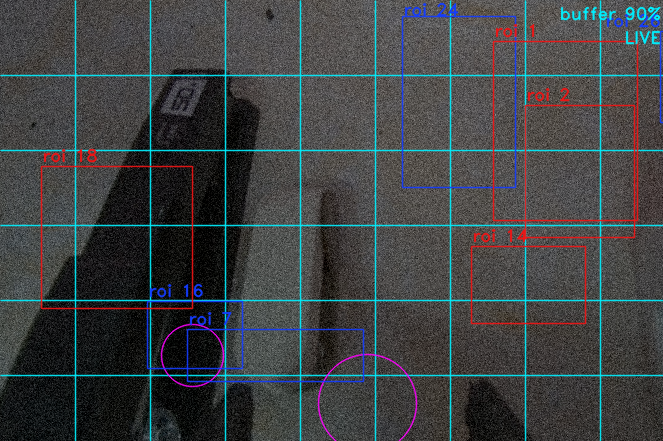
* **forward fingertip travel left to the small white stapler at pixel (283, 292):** 3 cm
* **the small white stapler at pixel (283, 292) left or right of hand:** Left
